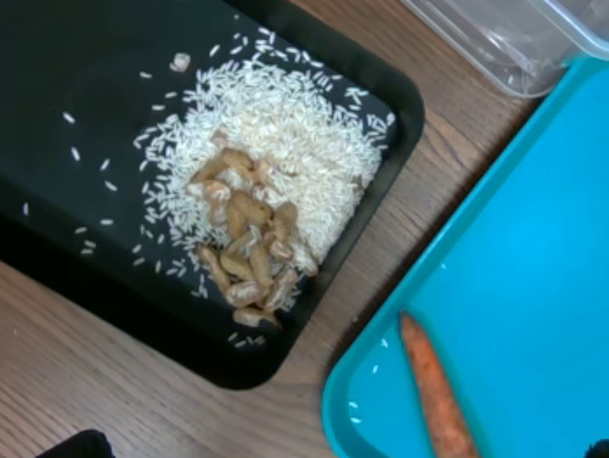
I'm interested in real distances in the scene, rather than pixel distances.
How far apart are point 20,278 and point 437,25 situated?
27.9 cm

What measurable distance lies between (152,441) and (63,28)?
24.3cm

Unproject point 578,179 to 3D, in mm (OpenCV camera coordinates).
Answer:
(159, -29, 318)

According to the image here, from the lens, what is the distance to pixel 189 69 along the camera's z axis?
32.6cm

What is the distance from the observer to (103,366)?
344mm

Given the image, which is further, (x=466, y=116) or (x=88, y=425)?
(x=88, y=425)

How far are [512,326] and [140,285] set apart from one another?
0.719 feet

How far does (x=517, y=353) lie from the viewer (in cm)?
32.5

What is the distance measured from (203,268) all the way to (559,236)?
0.208m

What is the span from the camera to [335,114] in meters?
0.321

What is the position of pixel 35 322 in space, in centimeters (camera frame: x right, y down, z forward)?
(-15.8, 5.6, 34.5)

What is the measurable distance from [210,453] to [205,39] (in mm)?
241

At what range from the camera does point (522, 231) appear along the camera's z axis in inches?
12.65

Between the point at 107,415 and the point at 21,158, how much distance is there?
0.157 metres

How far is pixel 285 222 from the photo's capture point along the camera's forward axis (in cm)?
31.0

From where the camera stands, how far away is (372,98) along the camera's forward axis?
0.321 meters

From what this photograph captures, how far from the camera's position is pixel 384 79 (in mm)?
301

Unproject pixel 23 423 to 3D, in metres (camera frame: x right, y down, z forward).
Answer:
(-0.169, 0.118, 0.349)

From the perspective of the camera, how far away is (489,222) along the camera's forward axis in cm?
32.2
